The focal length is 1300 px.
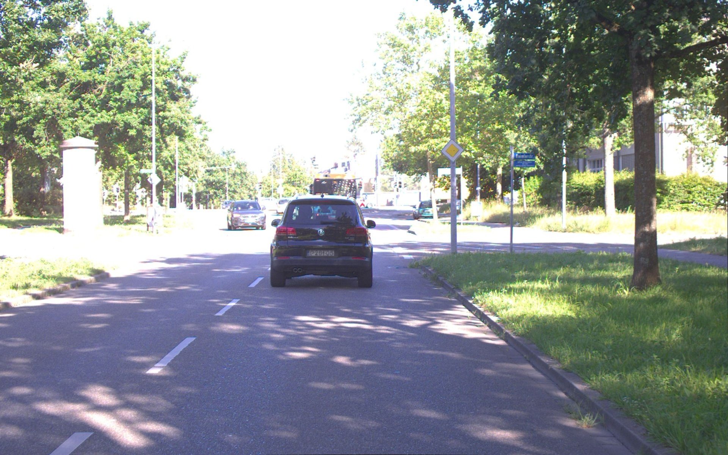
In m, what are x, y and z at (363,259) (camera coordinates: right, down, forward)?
(0.03, 0.61, 21.94)

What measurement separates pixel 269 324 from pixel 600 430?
26.6ft

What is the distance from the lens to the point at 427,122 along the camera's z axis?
6037cm

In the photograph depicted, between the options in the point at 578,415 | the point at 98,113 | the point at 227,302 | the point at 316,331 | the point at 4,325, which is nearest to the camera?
the point at 578,415

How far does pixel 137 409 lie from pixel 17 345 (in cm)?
533

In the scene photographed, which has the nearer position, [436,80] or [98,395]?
[98,395]

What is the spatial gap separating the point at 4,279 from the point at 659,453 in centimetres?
1842

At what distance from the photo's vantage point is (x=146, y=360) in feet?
41.6

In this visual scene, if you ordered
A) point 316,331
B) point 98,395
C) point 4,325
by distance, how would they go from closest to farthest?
point 98,395 → point 316,331 → point 4,325

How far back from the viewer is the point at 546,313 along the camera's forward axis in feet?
50.3

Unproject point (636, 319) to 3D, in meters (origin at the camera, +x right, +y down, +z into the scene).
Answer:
(3.14, 1.10, 14.82)

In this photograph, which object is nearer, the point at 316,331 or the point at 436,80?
the point at 316,331

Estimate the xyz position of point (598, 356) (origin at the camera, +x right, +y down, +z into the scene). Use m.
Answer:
(2.11, 1.18, 11.58)

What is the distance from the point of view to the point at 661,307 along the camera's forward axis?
16.3m

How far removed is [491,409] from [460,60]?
52165 mm

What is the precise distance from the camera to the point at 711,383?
9.50 metres

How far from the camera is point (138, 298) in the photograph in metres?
21.2

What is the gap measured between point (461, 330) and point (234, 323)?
9.55 ft

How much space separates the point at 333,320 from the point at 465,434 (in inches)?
331

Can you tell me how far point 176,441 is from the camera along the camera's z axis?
8.49 meters

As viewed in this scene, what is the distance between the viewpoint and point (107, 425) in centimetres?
897

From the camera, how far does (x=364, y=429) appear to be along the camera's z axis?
29.2ft

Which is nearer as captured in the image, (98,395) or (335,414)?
(335,414)
